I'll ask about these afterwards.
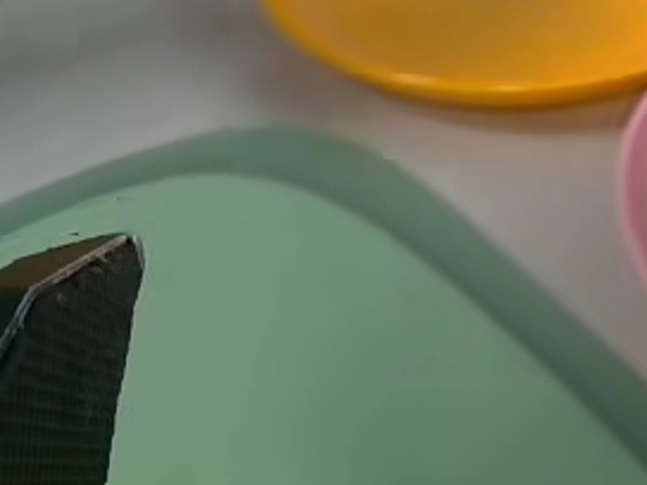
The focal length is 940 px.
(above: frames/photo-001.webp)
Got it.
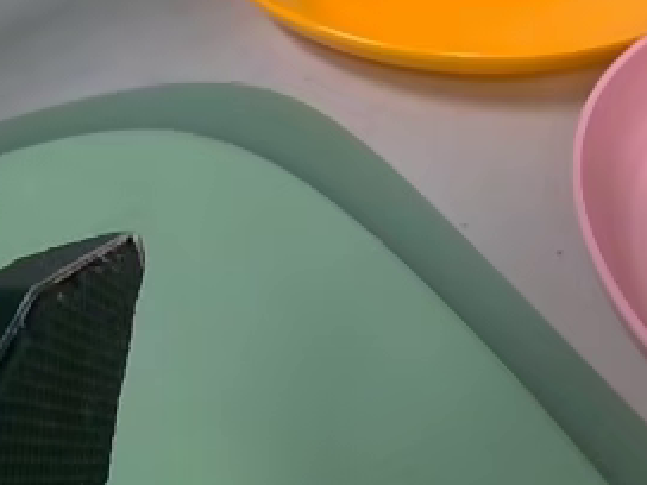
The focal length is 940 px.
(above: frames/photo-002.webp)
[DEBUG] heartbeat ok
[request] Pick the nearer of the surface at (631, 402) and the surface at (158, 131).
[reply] The surface at (631, 402).
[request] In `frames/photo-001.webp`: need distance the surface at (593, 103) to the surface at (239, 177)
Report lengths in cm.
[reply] 11.5 cm.
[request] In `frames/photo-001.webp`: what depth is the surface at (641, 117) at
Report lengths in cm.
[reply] 25.9 cm.
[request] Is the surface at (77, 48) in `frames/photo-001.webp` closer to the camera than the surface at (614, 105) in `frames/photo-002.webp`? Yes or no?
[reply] No.
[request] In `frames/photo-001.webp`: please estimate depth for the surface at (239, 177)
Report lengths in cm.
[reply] 29.1 cm.
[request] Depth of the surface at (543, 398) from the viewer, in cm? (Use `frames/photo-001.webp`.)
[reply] 21.6 cm.
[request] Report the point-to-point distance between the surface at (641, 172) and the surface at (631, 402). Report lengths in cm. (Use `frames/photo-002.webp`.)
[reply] 6.9 cm.
